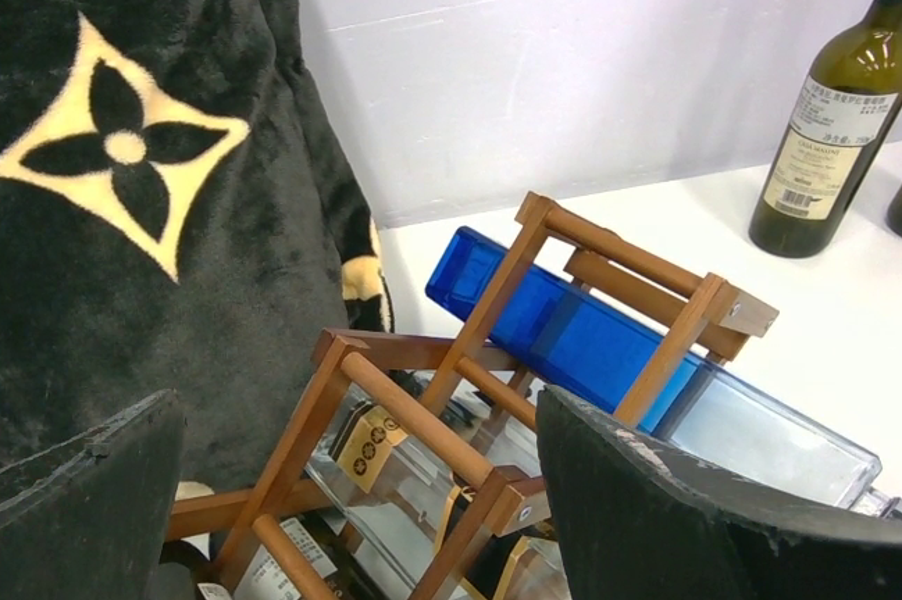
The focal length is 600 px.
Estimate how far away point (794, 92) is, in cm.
68.3
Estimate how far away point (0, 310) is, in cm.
36.2
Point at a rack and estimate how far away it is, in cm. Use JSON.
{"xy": [710, 314], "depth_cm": 29.4}
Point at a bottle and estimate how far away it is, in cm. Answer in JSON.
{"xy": [866, 67], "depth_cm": 48.2}
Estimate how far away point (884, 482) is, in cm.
44.4
